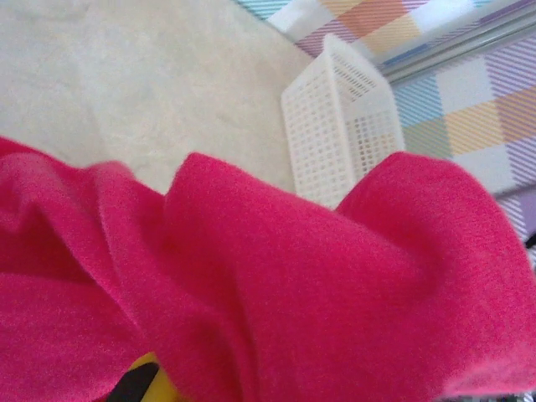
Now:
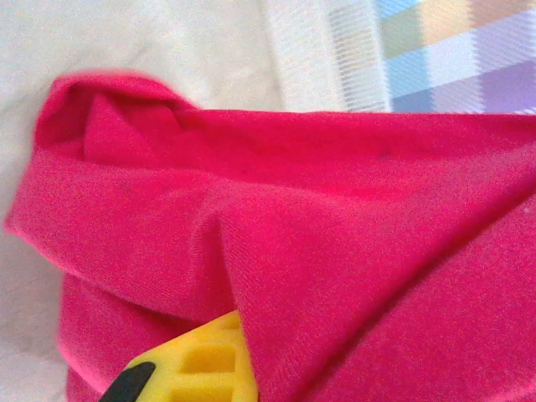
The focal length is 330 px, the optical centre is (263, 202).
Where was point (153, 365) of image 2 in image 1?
on the gripper
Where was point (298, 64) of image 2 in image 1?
[317, 178]
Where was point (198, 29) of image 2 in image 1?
[209, 142]
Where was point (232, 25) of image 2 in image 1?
[248, 135]
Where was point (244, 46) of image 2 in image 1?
[259, 156]
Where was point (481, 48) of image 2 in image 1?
[518, 162]
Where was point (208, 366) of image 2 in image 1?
moved
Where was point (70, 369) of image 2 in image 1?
out of view
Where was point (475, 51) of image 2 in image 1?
[511, 164]
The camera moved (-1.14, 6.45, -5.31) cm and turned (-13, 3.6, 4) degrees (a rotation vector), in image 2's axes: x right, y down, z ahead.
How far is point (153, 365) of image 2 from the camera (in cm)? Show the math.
In image 1: it moves with the camera, so can't triangulate
Depth by eye ≈ 6.2 cm
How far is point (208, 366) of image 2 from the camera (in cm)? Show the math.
In image 1: it moved, so can't triangulate
Depth by eye ≈ 7.2 cm
